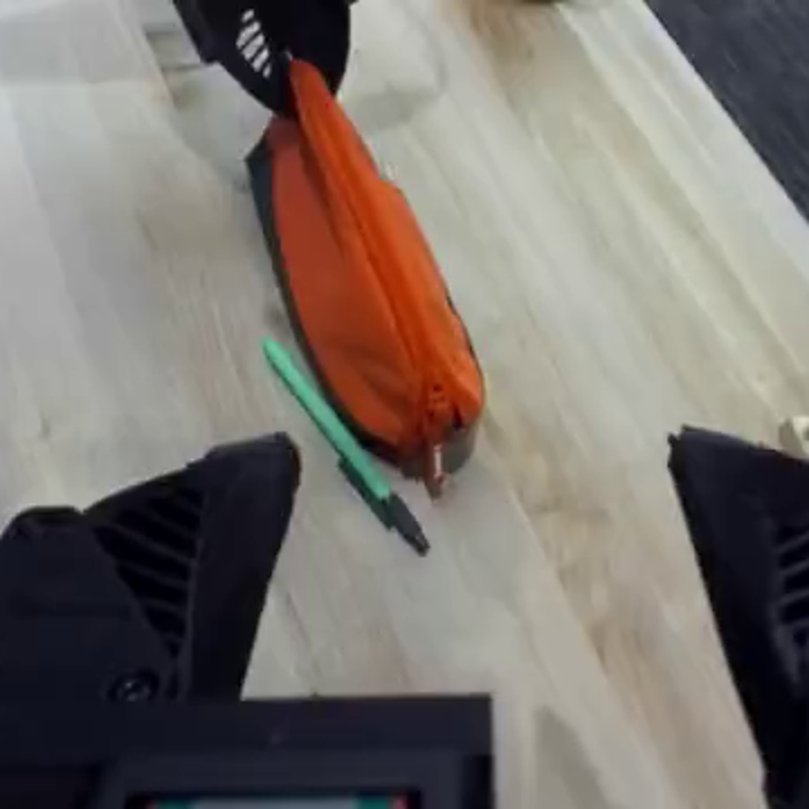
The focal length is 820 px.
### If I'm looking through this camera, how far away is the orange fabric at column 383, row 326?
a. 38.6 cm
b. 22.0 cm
a

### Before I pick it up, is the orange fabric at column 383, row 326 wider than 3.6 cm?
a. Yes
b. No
a

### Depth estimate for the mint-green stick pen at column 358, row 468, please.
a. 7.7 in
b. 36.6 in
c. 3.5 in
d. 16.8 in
d

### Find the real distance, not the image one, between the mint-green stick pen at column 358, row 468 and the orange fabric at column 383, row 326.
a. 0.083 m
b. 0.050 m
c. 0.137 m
a

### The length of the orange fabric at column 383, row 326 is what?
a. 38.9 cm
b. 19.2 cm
b

